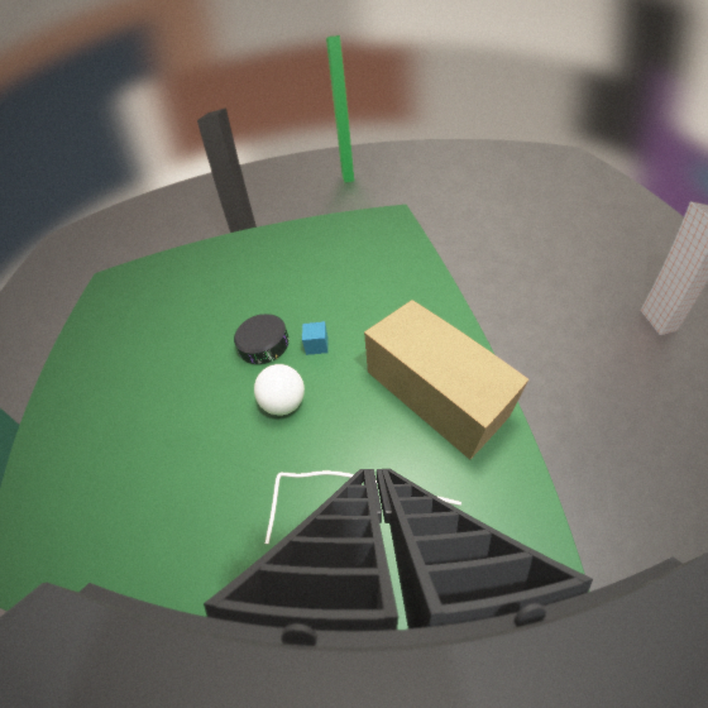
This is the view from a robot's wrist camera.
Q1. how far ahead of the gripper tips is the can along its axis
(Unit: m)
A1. about 0.382 metres

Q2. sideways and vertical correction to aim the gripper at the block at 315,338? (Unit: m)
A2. left 0.061 metres, up 0.059 metres

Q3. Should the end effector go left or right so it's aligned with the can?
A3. left

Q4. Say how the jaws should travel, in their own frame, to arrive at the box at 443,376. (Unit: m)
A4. right 0.094 metres, up 0.015 metres, forward 0.248 metres

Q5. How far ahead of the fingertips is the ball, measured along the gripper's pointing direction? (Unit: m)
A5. about 0.286 metres

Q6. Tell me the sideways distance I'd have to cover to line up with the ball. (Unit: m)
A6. left 0.098 metres

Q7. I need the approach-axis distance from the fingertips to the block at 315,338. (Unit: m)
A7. about 0.375 metres

